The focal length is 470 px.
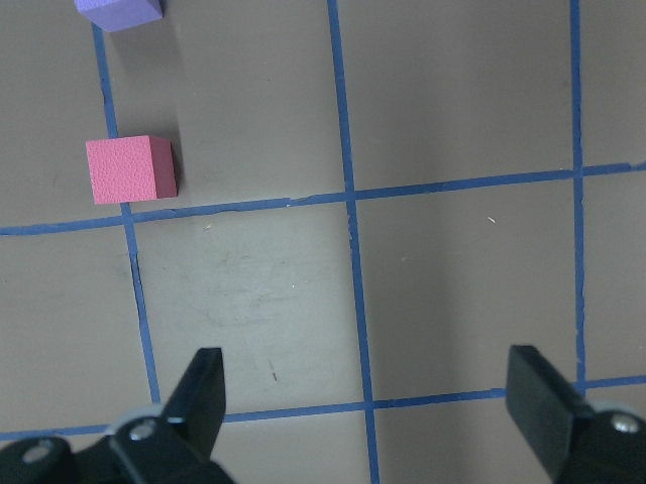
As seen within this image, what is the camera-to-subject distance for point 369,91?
484mm

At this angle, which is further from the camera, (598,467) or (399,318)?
(399,318)

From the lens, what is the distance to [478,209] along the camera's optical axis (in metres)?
0.501

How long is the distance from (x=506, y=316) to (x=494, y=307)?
0.057 ft

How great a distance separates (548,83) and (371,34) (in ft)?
0.612

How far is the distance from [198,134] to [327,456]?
0.388 meters

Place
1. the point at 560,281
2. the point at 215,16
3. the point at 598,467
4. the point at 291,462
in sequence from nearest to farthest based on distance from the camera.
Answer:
the point at 598,467
the point at 215,16
the point at 560,281
the point at 291,462

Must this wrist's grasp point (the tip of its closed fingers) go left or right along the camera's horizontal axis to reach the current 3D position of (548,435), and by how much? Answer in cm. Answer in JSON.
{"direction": "right", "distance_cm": 4.2}

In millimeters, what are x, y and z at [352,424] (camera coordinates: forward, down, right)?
(540, 210, 24)

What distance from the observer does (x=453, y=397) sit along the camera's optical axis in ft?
1.751

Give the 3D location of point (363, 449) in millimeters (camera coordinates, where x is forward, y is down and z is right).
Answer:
(544, 241, 38)

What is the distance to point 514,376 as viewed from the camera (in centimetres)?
13.9

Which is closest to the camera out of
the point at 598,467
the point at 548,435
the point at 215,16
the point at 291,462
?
the point at 598,467

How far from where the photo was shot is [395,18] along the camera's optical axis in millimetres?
473

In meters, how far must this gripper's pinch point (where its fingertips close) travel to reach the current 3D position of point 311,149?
0.361

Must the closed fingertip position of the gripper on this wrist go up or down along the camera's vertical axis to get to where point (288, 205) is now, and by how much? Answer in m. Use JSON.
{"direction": "up", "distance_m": 0.076}

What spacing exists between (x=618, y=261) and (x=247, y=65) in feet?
1.457

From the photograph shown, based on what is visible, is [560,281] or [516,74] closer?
[516,74]

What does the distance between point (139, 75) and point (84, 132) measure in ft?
0.277

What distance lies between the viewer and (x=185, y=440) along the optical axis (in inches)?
4.25

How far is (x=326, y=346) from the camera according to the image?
526mm

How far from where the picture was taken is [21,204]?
19.88 inches

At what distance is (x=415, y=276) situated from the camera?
0.513 meters

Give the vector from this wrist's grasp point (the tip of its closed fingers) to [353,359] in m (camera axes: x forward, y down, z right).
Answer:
(0.369, 0.095, 0.014)

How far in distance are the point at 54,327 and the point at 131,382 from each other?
10.6 cm

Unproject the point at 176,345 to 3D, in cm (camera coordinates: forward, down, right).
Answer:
(52.8, 11.8, -17.3)

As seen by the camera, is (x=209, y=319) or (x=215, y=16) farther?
(x=209, y=319)
